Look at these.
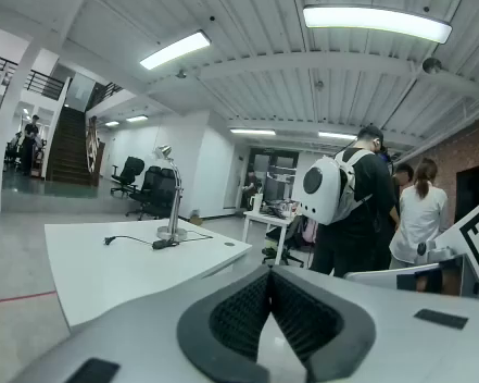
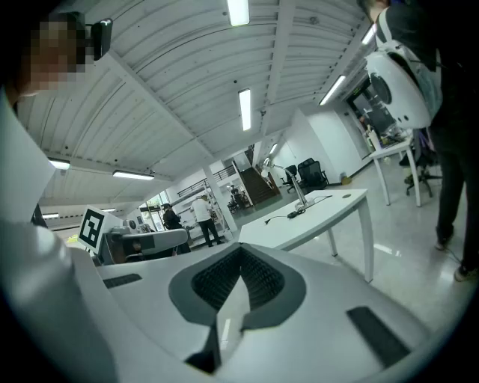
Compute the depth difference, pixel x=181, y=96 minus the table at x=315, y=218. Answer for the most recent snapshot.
Along the viewing axis, pixel x=181, y=96 lies beyond the table at x=315, y=218 by 0.93 m.
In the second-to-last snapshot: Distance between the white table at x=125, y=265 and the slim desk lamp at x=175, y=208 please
Between the white table at x=125, y=265 and the slim desk lamp at x=175, y=208, the distance is 0.37 m.
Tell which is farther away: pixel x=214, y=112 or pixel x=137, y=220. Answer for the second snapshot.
Comparing how far pixel x=214, y=112 and pixel x=137, y=220 are from the camera, the farther is pixel x=137, y=220.
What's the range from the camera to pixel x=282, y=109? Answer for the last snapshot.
Measured from the camera, pixel x=282, y=109 is 2.92 m away.
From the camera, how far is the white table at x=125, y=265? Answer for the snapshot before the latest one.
The photo places the white table at x=125, y=265 at a depth of 0.48 m.
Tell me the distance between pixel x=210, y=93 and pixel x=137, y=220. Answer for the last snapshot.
As the crow flies, pixel x=210, y=93 to pixel x=137, y=220 is 6.71 m.
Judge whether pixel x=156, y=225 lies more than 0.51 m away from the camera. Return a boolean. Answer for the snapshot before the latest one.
true
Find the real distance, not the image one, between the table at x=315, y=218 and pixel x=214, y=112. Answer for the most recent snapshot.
Between the table at x=315, y=218 and pixel x=214, y=112, the distance is 2.66 m.
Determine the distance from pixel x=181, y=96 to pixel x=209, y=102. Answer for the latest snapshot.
Measured in 3D, the distance from pixel x=181, y=96 to pixel x=209, y=102 is 0.57 m.
